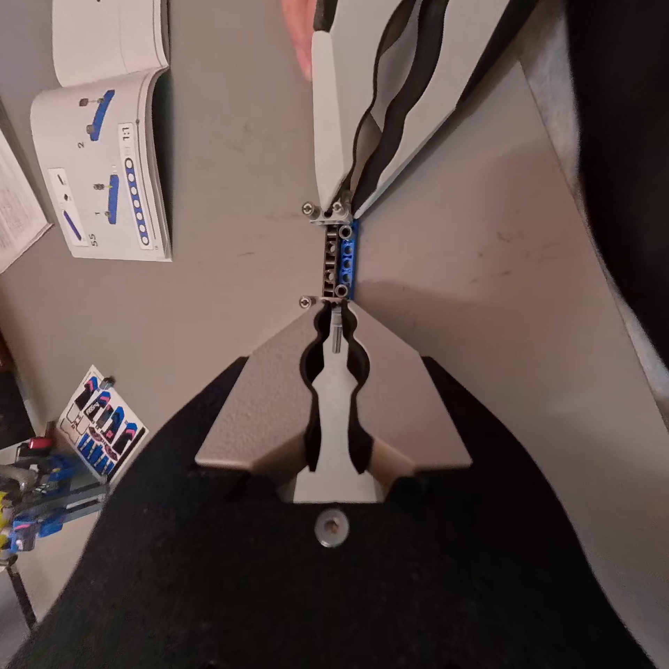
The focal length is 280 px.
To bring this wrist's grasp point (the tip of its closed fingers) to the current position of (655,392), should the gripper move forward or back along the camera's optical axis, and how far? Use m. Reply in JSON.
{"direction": "forward", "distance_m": 0.031}

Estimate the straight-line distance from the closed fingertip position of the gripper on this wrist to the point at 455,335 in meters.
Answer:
0.070

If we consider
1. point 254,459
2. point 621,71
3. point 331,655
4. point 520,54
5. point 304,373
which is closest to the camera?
point 331,655

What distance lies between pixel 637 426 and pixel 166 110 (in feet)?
1.119

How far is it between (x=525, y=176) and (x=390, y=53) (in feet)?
0.327

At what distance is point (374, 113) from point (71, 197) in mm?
229

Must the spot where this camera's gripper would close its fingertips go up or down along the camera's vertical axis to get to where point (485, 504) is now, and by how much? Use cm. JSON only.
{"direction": "down", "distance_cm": 4.9}

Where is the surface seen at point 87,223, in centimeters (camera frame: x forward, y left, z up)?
(21.7, 19.1, 8.6)

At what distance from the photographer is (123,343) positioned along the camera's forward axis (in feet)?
0.758

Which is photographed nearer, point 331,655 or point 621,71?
point 331,655

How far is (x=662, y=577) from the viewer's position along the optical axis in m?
0.143

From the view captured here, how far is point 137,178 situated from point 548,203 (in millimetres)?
249

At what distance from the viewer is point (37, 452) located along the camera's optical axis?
259mm

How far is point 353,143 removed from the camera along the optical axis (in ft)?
0.391

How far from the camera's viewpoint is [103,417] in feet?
0.808

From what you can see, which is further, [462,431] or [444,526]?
[462,431]

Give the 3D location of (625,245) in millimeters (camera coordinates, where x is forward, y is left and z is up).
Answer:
(148, -154, 47)

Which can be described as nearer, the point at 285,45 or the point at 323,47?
the point at 323,47

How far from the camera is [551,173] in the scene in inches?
5.46

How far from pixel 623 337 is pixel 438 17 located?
0.161m

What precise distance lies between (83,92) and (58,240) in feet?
0.383

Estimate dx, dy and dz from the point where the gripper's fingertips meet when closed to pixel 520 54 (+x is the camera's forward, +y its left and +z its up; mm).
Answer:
(16, -112, 154)

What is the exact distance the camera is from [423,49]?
115mm

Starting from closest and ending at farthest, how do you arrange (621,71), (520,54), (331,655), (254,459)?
(331,655), (254,459), (621,71), (520,54)

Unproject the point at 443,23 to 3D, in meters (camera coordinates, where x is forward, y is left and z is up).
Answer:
(0.103, -0.040, 0.114)

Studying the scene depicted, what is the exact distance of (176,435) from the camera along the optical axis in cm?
7.0

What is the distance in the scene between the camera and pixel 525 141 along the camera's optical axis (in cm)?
14.0
